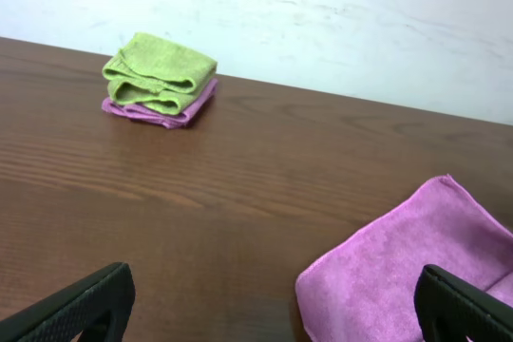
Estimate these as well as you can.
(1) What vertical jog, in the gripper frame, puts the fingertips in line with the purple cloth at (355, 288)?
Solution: 14.4 cm down
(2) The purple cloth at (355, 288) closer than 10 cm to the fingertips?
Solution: no
